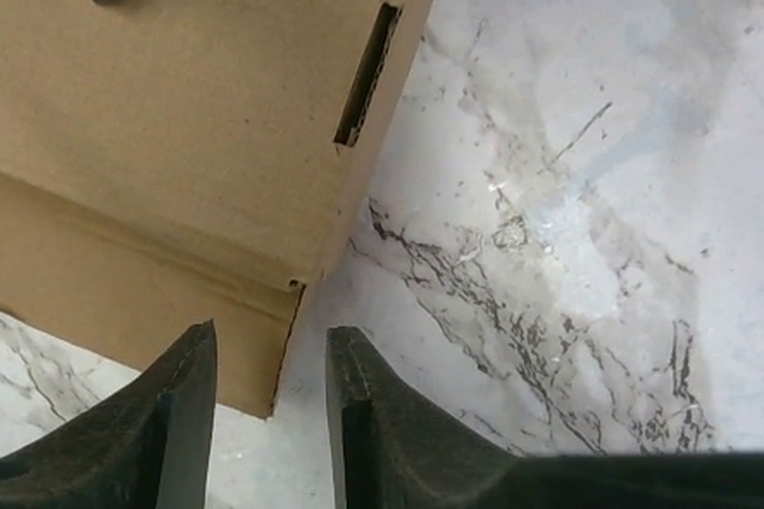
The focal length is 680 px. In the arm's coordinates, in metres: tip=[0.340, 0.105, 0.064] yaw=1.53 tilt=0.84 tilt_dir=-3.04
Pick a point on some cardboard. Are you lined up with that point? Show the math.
Cardboard: at (144, 168)
Where the gripper would land if lowered straight down: (295, 313)
Gap right in the image ~ -0.027 m
Gap up in the image ~ 0.037 m
Image right, in the arm's axes = (cos(yaw), sin(yaw)) = (cos(1.53), sin(1.53)) = (0.041, 0.999)
Image up, in the arm's axes = (-sin(yaw), cos(yaw)) = (-0.999, 0.041)
Move = gap right * image right + gap up * image up = -0.027 * (0.041, 0.999) + 0.037 * (-0.999, 0.041) = (-0.038, -0.025) m
Goal = tip + move = (0.340, 0.105) + (-0.038, -0.025) = (0.302, 0.080) m
Distance to move = sqrt((-0.038)**2 + (-0.025)**2) = 0.045 m
Lined up (within 0.02 m)? 0.045 >= 0.02, so no
